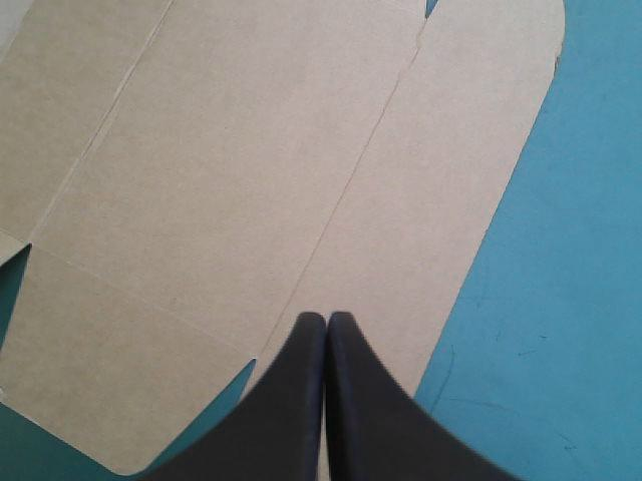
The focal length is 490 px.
Out of point column 349, row 371 and point column 34, row 326, the one further from the camera is point column 34, row 326.
The estimated distance from point column 485, row 206 to point column 541, row 383 is 11.6 cm.
From the viewpoint of this photo, point column 485, row 206 is 33.9 cm away.
In this image, the depth of point column 45, row 383 is roughly 31.8 cm.
In this photo, of point column 541, row 383 and point column 357, row 392, the one closer to the camera is point column 357, row 392.
Point column 309, row 365 appears at a camera distance of 9.2 cm.
Point column 45, row 383 and point column 357, row 392 are 30.6 cm apart.
